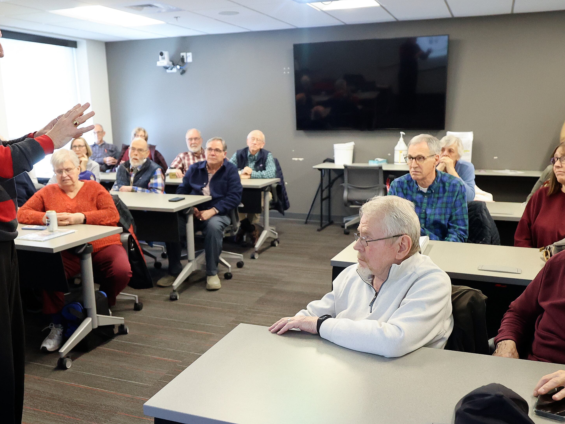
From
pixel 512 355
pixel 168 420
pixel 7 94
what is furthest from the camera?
pixel 7 94

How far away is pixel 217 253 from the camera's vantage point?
4.82 meters

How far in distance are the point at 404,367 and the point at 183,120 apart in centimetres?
769

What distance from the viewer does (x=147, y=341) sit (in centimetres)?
355

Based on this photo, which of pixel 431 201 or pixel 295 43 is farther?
pixel 295 43

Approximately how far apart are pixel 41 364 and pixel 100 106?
21.2 ft

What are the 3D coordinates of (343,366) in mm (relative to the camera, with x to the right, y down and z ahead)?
(167, 424, 1413)

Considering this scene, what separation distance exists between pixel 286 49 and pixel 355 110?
1.36m

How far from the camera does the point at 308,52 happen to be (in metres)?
7.64

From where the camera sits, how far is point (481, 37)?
22.3 ft

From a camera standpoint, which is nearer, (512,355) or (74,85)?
(512,355)

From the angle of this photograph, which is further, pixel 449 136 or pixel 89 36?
pixel 89 36

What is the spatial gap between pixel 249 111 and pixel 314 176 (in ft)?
4.67

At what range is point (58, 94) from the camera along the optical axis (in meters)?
8.44

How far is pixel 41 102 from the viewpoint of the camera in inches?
319

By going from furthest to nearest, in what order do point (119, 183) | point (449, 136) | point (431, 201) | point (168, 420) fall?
point (119, 183)
point (449, 136)
point (431, 201)
point (168, 420)

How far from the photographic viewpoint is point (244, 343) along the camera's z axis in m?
1.57

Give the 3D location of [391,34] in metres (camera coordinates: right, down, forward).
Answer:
(1.46, -2.36, 7.23)

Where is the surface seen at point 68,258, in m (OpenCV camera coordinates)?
(-1.42, 0.31, 3.53)

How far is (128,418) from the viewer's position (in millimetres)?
2589

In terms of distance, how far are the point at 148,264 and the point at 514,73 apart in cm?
504

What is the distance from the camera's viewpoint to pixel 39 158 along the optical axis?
178cm

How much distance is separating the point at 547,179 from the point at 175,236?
303 cm
